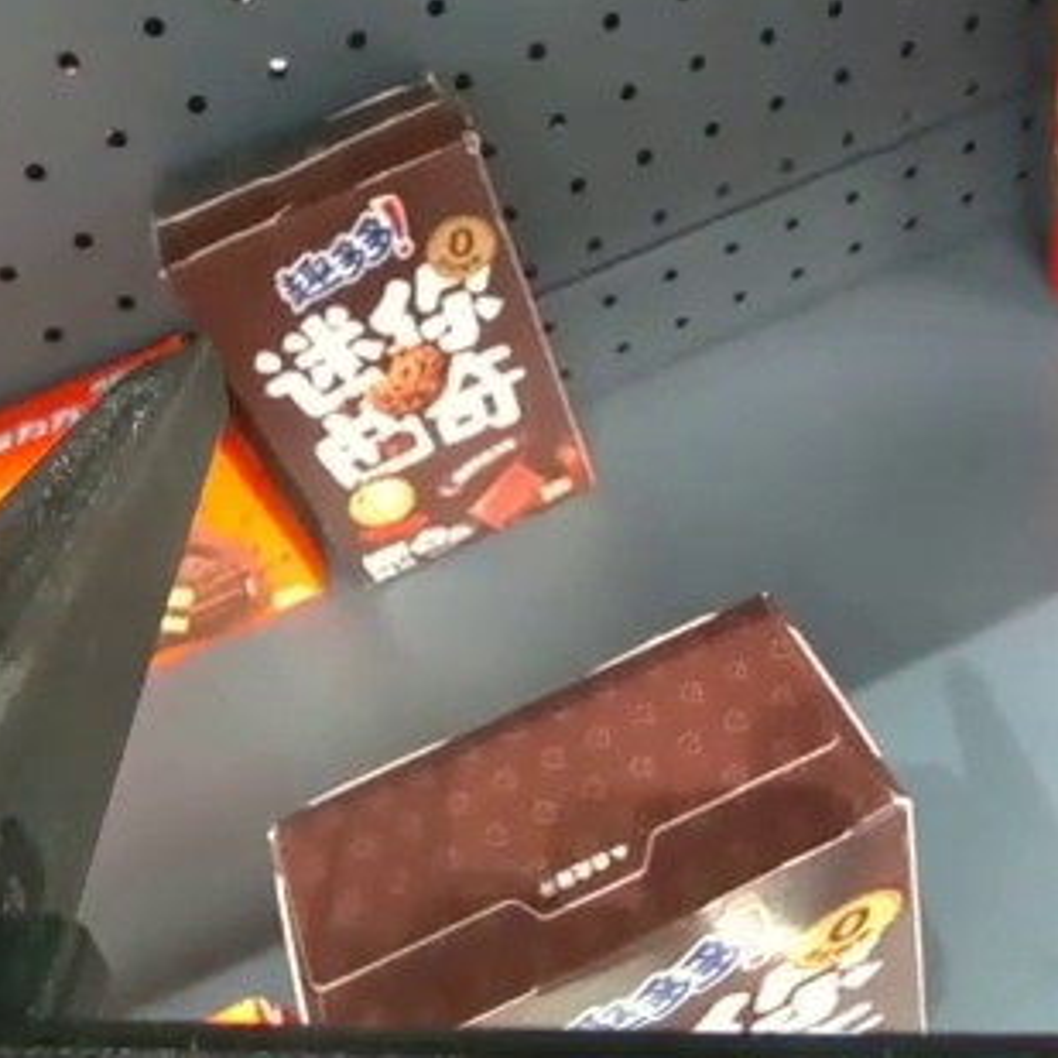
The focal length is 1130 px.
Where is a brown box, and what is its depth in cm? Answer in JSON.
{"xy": [618, 867], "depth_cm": 15.3}
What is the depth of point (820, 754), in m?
0.160
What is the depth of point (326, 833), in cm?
16.7
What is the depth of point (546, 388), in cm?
37.1
